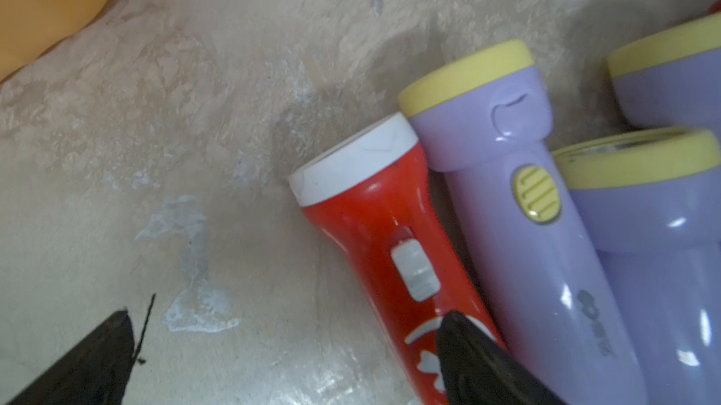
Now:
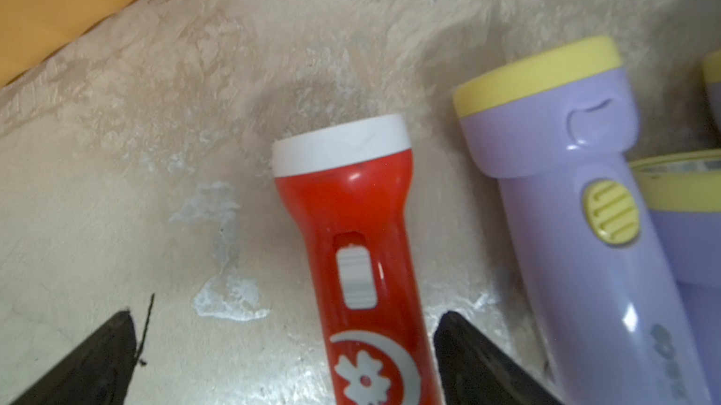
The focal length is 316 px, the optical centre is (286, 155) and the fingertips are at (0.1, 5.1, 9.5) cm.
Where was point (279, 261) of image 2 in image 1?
[249, 268]
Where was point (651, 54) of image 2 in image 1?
[566, 54]
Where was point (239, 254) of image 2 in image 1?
[209, 265]
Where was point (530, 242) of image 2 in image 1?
[475, 227]
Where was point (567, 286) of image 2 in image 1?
[508, 264]
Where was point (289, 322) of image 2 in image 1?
[261, 328]
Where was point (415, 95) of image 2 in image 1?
[368, 100]
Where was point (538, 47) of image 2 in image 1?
[471, 52]
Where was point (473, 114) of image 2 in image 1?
[417, 114]
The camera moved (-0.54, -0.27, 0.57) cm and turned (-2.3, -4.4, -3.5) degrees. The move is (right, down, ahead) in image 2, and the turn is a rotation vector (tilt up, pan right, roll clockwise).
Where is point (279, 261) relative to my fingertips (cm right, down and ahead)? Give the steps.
In image 1: (249, 268)
Lens distortion: small, but non-square pixels can throw off triangulation
Depth ~ 13.9 cm
Right of the camera ~ -0.3 cm
Down from the camera ~ 4.3 cm
Offset = (right, down, depth) - fingertips = (-0.3, 4.3, 13.9) - (0.1, 5.1, 9.5) = (-0.4, -0.8, 4.4) cm
Is that point where the fingertips would close? no
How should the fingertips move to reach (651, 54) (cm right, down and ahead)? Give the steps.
In image 1: (566, 54)
Lens distortion: small
Without the rotation = (566, 54) rotated by (2.3, 4.4, 3.5) degrees = (624, 51)
Disparity in x = 624 - 651 = -27 px
Pixels from centre = 624 - 286 = 338 px
Depth = (focal length * move right - pixels from centre * move ahead) / disparity = (316 * (-0.54) - 338 * 0.57) / (-27) = (-170.64 - 192.66) / (-27) = -363.3 / (-27) = 13.5 cm
Right of the camera ~ 15.6 cm
Down from the camera ~ -4.1 cm
Offset = (right, down, depth) - fingertips = (15.6, -4.1, 13.5) - (0.1, 5.1, 9.5) = (15.5, -9.2, 4.0) cm
Is that point where the fingertips would close? no
